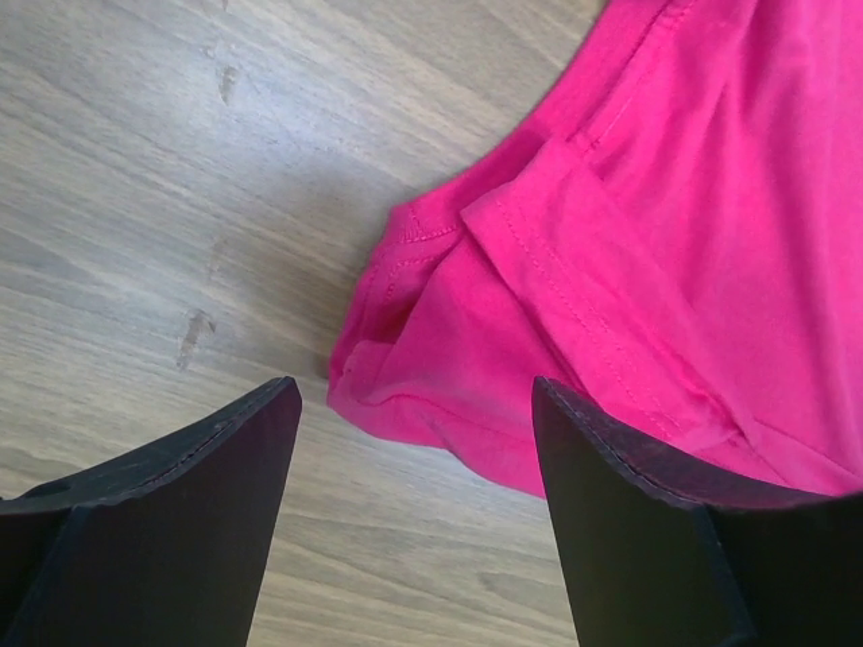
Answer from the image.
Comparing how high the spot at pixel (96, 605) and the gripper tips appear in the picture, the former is lower.
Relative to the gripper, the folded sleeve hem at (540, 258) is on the right.
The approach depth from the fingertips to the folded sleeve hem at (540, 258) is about 74 mm.
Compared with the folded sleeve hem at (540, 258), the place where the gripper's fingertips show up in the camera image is lower.
